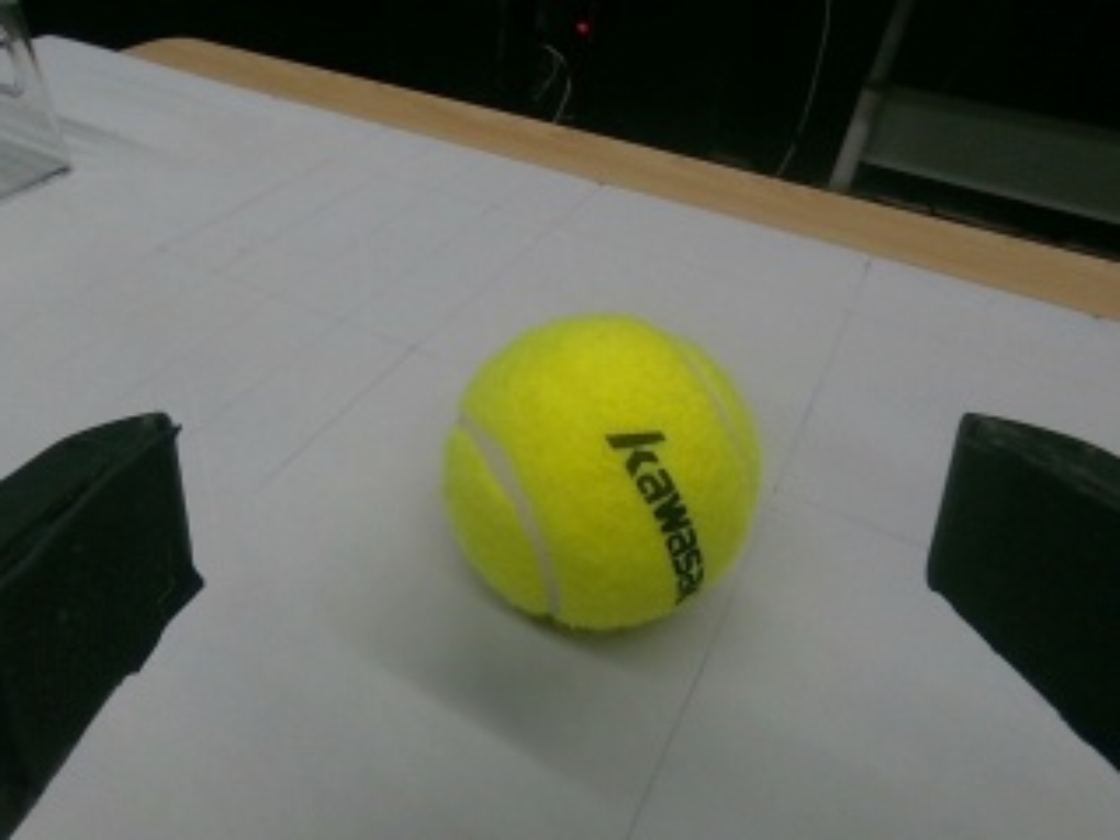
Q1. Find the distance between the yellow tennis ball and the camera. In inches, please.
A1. 5.3 inches

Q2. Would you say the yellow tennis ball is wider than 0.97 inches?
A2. yes

